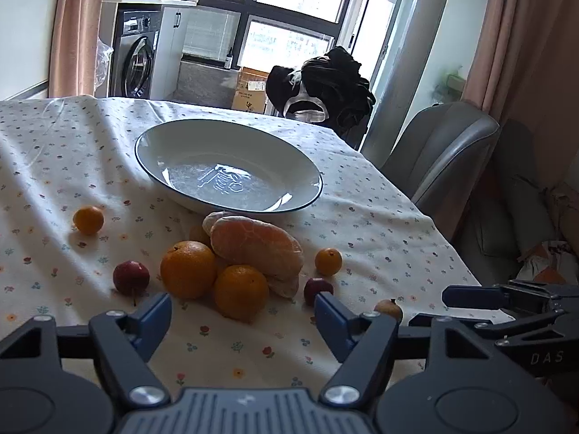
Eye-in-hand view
1. Put a dot at the midpoint of the small orange near (187, 268) and the red fruit near (314, 283): is the red fruit near (314, 283) to the dot's left or right?
Right.
2. Which way would you flick the small orange near (187, 268), left or right from the camera's view, to shrink its gap to the red fruit near (314, 283)?
Right.
